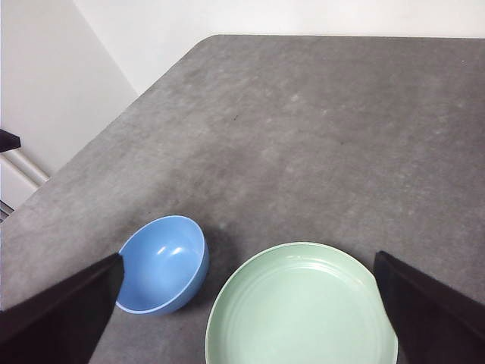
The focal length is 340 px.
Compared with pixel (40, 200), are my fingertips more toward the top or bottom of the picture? The fingertips are closer to the bottom edge than pixel (40, 200).
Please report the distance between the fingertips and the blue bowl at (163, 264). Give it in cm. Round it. I'd put it at 39 centimetres.
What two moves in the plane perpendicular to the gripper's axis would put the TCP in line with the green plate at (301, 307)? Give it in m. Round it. Go 0.06 metres to the right and 0.20 metres down.
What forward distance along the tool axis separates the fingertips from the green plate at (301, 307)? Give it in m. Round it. Roughly 0.20 metres ahead of the tips.
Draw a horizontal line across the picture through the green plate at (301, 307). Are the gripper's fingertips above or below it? The gripper's fingertips appear above the green plate at (301, 307) in the picture.
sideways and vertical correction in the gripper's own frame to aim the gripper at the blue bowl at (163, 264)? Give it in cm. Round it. To line the gripper up with the blue bowl at (163, 264) in its own frame, it should move 12 centimetres to the left and 22 centimetres down.
